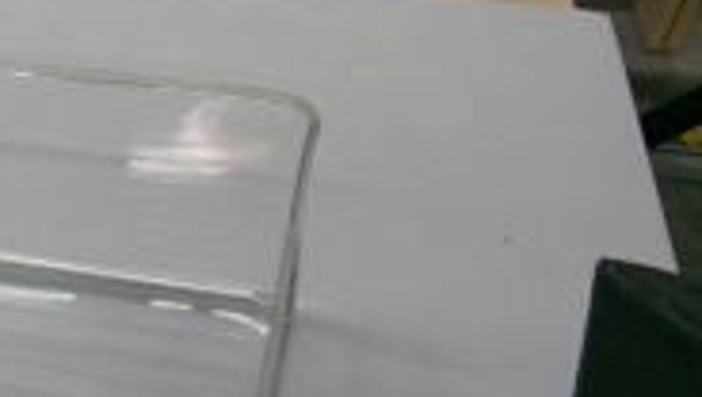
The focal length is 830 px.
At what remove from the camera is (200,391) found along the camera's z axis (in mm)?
240

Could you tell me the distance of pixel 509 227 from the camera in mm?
309

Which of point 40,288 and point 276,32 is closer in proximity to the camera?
point 40,288

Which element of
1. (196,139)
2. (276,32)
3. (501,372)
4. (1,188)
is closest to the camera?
(501,372)

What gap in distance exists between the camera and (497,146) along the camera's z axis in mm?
343

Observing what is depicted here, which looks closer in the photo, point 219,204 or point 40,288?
point 40,288

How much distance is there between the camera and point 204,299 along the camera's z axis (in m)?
0.267

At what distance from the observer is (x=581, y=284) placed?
29.1 cm

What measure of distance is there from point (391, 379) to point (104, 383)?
0.085m

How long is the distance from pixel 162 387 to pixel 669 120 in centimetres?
115.8

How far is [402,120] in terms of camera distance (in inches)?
13.80

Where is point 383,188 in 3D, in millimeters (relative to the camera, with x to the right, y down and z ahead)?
(11, -3, 318)

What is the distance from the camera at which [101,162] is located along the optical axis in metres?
0.314

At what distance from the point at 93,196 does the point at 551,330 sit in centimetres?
16.4

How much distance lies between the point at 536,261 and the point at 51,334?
6.43 inches

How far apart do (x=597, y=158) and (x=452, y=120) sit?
0.183 feet

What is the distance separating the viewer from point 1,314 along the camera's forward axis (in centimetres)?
25.1

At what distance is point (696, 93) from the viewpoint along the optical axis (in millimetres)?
1269

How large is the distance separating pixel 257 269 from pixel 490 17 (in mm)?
201

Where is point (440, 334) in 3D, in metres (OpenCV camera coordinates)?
(0.027, 0.043, 0.268)

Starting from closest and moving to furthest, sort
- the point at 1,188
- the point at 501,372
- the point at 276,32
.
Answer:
the point at 501,372 → the point at 1,188 → the point at 276,32

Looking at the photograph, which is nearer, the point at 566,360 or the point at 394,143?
the point at 566,360

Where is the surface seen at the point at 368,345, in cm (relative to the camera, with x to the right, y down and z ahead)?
(0.5, 4.6, 26.1)
